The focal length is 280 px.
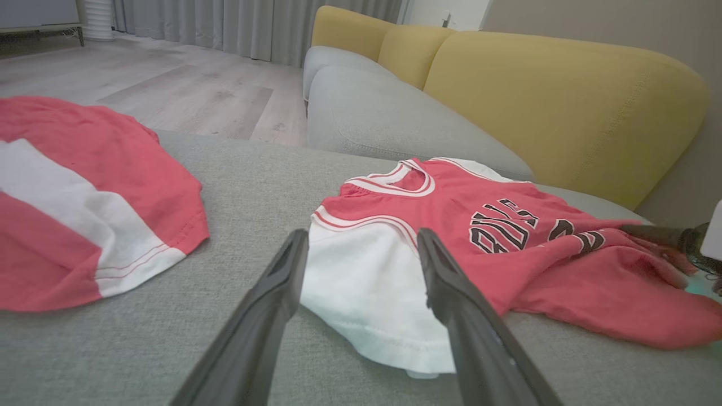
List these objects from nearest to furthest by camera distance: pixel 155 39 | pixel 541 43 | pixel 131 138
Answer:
pixel 131 138, pixel 541 43, pixel 155 39

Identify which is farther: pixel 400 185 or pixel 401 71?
pixel 401 71

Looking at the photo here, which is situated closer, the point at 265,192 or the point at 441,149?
the point at 265,192

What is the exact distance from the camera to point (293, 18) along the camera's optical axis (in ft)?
9.67

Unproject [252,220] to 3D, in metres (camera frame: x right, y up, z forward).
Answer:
(-0.085, -0.004, 0.215)

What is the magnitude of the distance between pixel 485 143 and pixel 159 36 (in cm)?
362.7

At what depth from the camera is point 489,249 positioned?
24.3 centimetres

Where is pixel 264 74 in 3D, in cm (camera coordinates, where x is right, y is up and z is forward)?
(-86.8, 126.8, 244.7)

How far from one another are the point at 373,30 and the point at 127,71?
73.13 inches

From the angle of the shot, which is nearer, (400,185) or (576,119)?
(400,185)

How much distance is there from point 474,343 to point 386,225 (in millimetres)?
141

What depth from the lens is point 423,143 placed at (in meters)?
0.63

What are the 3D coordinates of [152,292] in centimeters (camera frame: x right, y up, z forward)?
(-11.6, -4.3, 15.1)

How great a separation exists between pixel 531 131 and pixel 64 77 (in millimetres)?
2212

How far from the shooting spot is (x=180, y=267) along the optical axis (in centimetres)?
16.7

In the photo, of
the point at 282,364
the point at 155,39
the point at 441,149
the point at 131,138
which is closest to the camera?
the point at 282,364

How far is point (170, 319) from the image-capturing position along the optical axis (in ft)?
0.46

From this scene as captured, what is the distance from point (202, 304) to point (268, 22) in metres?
3.61

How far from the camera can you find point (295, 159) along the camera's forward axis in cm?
33.5

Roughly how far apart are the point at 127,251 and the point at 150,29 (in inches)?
150.84

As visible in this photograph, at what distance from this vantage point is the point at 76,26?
6.041ft

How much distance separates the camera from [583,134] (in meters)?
0.66

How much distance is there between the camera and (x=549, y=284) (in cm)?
21.8
